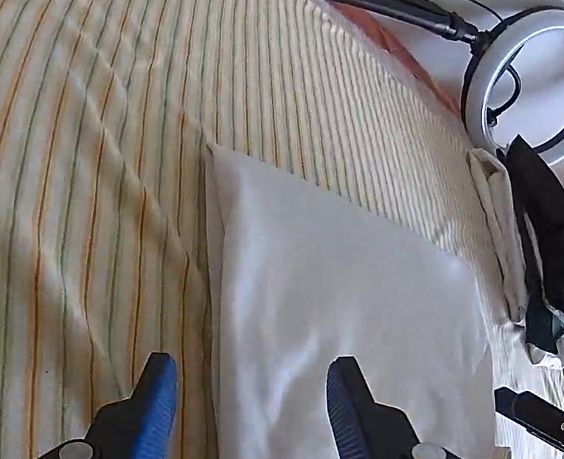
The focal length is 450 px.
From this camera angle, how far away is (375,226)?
0.233m

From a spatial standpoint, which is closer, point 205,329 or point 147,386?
point 147,386

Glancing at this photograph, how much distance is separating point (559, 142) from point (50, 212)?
0.688m

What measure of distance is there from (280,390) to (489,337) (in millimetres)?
264

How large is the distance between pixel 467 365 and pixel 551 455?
0.293 m

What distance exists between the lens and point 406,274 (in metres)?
0.236

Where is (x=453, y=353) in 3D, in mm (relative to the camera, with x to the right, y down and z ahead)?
(99, 69, 239)

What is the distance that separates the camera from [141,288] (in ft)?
0.457

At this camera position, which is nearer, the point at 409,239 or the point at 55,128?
the point at 55,128

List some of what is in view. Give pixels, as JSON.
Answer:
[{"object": "folded white garment", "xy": [337, 347]}]

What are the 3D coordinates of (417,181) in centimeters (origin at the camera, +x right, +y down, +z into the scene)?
(10.7, -3.8, 34.4)

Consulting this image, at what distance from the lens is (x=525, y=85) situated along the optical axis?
0.569 meters

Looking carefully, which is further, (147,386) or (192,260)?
(192,260)

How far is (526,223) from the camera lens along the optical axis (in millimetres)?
420

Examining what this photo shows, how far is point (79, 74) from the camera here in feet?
0.504

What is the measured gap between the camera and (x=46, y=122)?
0.447 ft

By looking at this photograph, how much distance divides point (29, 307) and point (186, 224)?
0.222ft

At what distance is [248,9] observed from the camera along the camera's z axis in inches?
10.46
